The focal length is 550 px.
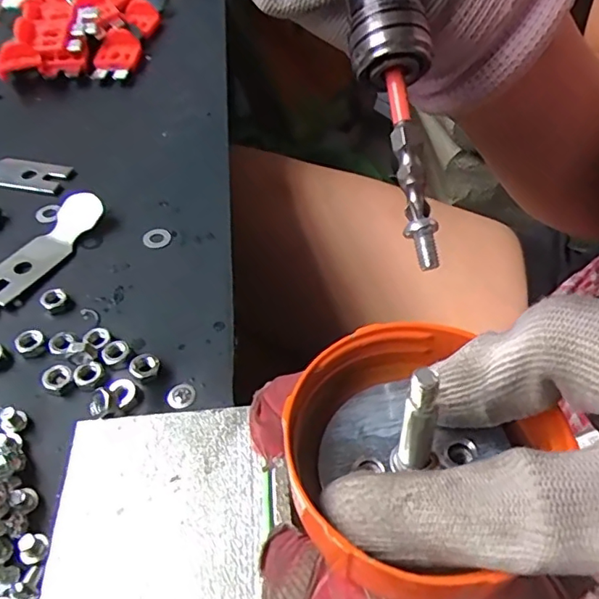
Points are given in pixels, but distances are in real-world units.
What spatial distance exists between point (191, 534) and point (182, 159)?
191mm

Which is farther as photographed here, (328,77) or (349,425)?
(328,77)

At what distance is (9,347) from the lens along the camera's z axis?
19.9 cm

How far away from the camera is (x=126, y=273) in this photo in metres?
0.228

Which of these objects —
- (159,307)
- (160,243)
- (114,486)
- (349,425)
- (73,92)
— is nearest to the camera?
(349,425)

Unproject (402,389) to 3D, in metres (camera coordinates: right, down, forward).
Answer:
(0.028, 0.024, 0.147)

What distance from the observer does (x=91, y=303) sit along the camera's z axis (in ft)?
0.709

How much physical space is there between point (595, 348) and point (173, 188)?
8.15 inches

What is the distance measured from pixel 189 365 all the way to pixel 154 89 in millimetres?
205

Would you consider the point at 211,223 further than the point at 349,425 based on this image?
Yes

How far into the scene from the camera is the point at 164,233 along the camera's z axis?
242 mm

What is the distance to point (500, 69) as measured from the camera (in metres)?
0.166

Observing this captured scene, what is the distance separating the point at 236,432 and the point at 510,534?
3.77 inches

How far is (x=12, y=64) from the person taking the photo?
0.317 metres

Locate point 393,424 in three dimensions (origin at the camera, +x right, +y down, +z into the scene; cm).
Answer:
(2.4, 3.2, 14.0)

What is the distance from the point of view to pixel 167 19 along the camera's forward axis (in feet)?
1.296

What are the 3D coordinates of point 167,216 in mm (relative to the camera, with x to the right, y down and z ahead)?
(-61, -38, 252)

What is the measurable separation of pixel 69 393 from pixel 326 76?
965 millimetres

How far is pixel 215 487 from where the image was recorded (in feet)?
0.531

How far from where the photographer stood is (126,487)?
163mm

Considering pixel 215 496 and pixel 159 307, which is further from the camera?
pixel 159 307

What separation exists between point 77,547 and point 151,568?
0.023 meters

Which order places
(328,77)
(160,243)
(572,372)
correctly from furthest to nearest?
(328,77)
(160,243)
(572,372)
